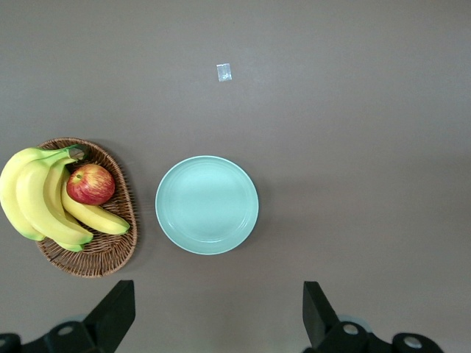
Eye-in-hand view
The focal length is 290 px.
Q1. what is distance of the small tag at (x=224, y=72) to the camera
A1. around 52.2 centimeters

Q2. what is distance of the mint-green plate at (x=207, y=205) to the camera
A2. around 56.6 centimeters

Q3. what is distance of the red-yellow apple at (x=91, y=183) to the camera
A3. around 49.3 centimeters

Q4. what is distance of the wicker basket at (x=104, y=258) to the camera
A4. around 58.1 centimeters

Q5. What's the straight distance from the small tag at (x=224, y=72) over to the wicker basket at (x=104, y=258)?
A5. around 44.1 centimeters

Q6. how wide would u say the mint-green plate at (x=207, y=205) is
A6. around 20.0 centimeters

